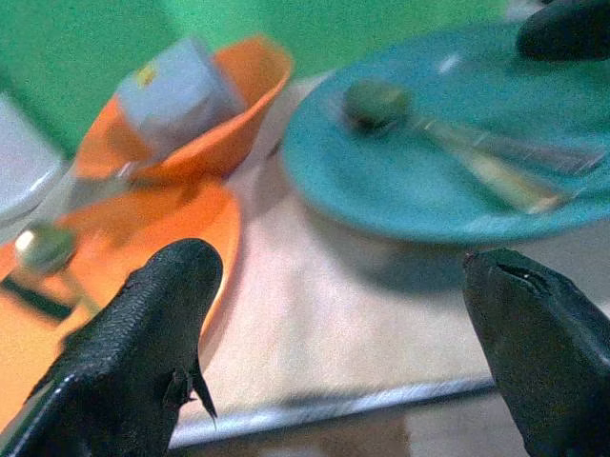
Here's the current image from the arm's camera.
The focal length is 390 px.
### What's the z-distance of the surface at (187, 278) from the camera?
approximately 3.2 in

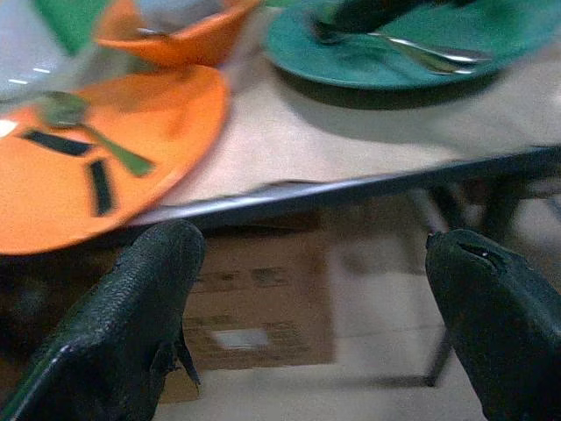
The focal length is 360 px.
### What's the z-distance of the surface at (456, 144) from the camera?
approximately 8.9 in

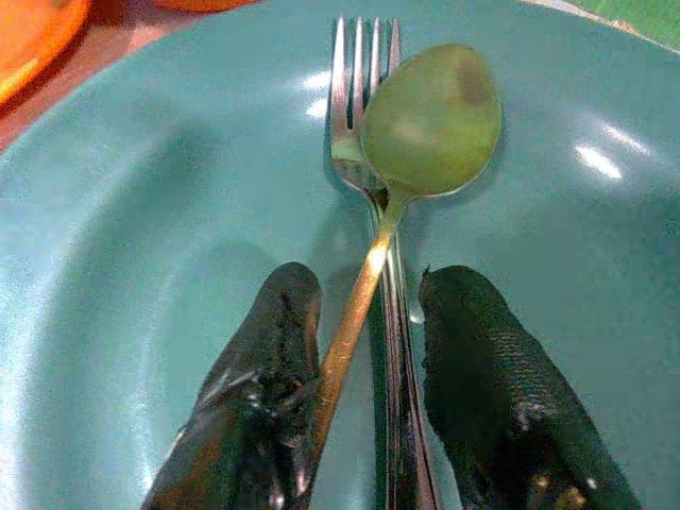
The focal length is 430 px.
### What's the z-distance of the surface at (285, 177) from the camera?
approximately 4.9 in

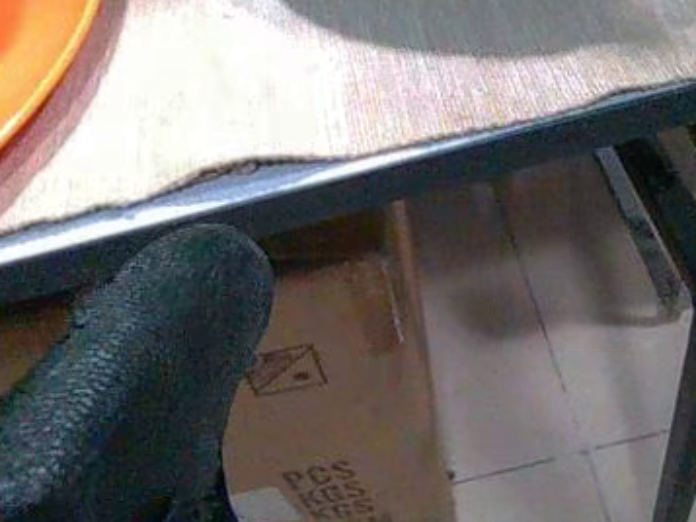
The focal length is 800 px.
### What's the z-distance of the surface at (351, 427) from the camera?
approximately 23.5 in

